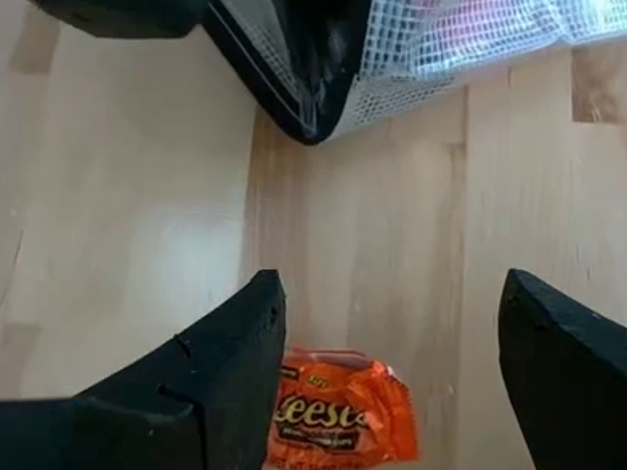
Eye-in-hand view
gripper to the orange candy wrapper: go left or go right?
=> left
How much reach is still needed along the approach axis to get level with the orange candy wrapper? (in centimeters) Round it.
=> 5 cm
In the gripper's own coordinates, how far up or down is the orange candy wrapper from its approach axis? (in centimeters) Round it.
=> down: 8 cm
